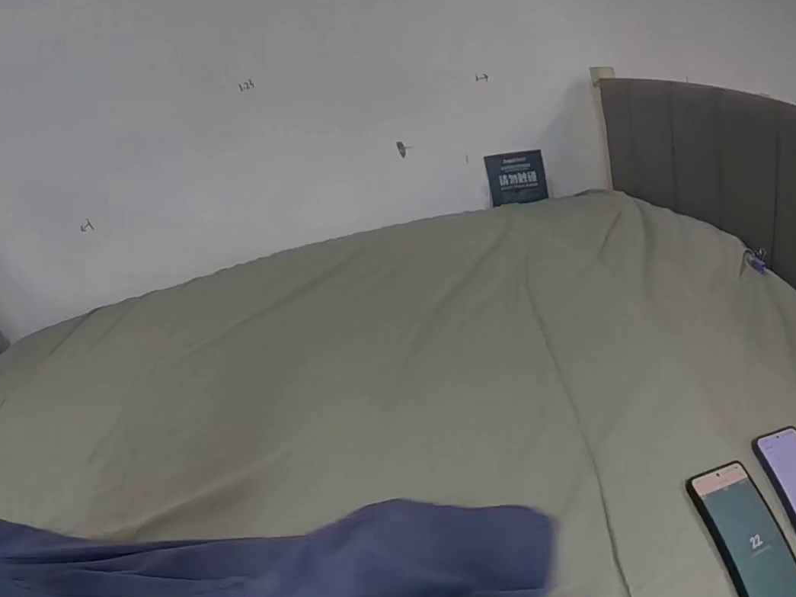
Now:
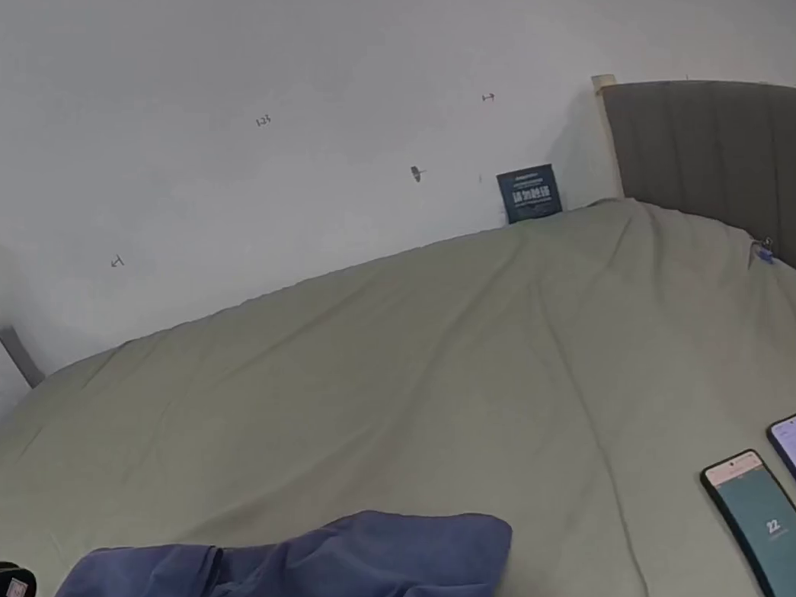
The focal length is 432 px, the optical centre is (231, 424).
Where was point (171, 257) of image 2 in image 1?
[144, 223]
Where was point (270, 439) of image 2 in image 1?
[245, 419]
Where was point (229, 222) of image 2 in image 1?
[205, 189]
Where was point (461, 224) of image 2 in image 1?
[445, 203]
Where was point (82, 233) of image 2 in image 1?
[52, 196]
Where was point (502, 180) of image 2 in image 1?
[489, 161]
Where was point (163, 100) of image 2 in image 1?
[143, 61]
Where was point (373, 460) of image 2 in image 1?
[354, 447]
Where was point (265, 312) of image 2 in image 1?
[239, 283]
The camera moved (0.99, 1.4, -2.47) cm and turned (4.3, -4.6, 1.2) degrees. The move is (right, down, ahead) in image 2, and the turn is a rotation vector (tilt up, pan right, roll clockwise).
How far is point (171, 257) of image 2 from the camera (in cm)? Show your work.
In image 1: (144, 223)
Lens distortion: too large to triangulate
Estimated depth ≈ 132.3 cm
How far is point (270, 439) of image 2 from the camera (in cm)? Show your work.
In image 1: (245, 419)
Lens distortion: small
Without the rotation = (245, 419) rotated by (-4.3, 4.6, -1.2) degrees = (280, 451)
Disparity in y = 451 - 439 = 12 px
Pixels from centre = 451 - 424 = 27 px
Depth = (focal length * move down - pixels from centre * move ahead) / disparity = (432 * 1.4 - 27 * (-2.47)) / 12 = (604.8 - (-66.69)) / 12 = 671.49 / 12 = 56.0 cm
